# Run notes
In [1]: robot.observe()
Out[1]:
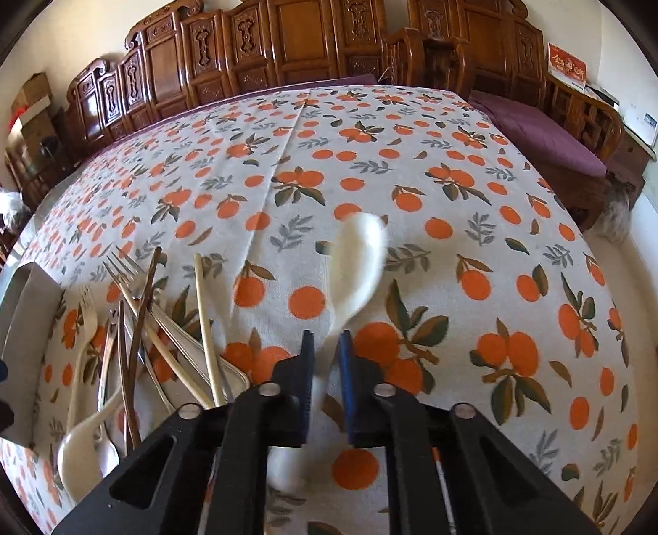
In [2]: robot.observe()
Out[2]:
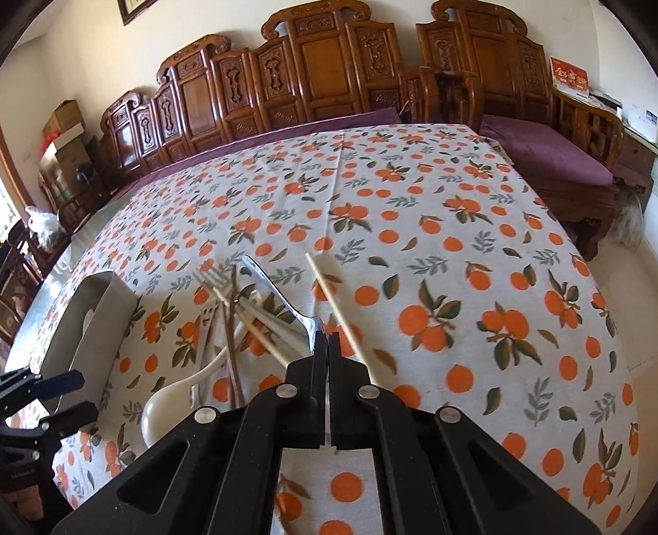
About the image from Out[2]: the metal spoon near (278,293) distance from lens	0.239 meters
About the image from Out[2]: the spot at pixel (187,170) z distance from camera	0.639 meters
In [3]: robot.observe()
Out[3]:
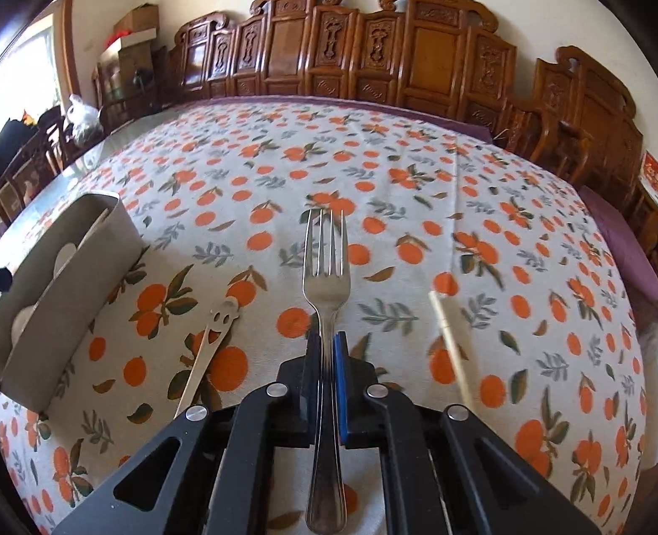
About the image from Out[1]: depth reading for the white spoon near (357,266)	0.152 meters
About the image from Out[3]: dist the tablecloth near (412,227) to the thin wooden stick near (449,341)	0.108 meters
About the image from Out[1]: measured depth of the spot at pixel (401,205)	0.189 meters
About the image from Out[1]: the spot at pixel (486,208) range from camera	0.183 meters
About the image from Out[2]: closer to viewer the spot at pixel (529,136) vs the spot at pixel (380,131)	the spot at pixel (380,131)
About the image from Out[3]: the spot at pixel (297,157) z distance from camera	0.302 meters
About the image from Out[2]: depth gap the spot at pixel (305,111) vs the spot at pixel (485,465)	1.024 meters
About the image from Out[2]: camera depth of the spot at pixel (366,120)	0.915 meters
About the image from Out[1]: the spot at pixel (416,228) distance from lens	0.174 meters
